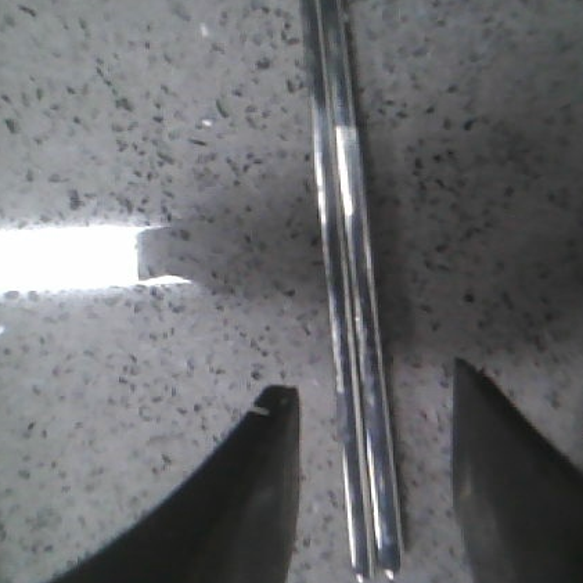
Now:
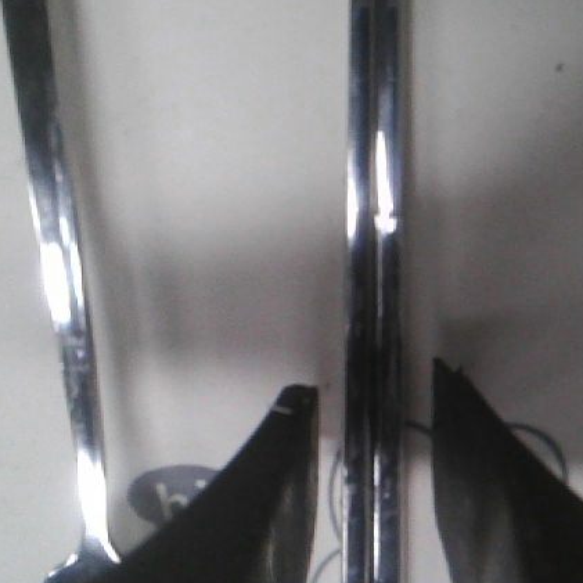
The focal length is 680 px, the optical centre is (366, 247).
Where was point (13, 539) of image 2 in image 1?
out of view
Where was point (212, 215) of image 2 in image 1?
out of view
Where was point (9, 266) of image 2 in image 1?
out of view
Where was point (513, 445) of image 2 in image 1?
on the gripper
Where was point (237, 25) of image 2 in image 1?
out of view
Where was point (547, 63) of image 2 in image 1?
out of view
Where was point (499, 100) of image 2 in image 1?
out of view
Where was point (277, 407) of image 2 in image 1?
on the gripper
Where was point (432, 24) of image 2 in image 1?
out of view
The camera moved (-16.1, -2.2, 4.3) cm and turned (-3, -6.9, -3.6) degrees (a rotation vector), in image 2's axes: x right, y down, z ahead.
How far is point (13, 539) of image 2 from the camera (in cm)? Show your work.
Match in image 1: out of view, so can't triangulate
Estimated depth ≈ 14.6 cm
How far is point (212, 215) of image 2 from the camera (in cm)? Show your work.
Match in image 1: out of view, so can't triangulate
Estimated depth ≈ 12.2 cm
